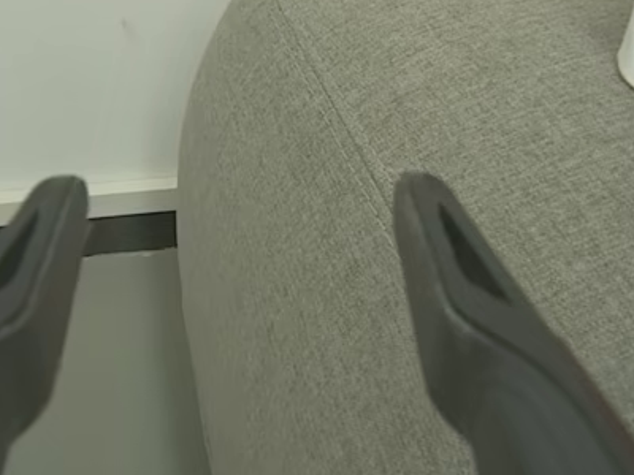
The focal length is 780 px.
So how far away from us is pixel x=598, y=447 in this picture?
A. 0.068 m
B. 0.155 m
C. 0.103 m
A
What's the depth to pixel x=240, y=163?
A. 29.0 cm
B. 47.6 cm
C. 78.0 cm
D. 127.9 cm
A
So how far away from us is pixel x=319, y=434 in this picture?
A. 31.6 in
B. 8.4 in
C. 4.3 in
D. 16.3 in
B
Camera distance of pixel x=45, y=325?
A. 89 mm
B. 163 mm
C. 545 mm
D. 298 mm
A
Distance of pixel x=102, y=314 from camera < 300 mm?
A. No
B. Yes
A
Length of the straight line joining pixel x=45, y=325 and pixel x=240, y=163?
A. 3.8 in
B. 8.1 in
B
